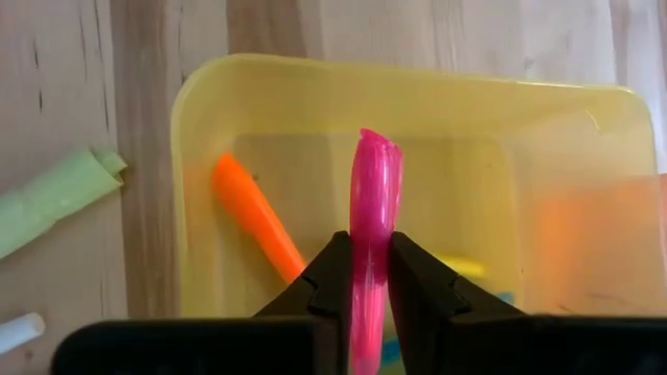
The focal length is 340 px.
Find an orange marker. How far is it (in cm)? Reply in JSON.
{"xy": [255, 223], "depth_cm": 14.3}
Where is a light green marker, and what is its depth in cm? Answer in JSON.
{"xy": [57, 198], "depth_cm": 11.5}
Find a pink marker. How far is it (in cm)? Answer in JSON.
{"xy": [372, 198], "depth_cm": 9.6}
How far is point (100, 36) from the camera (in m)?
0.13
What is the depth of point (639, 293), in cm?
15.0
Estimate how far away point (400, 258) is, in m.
0.09
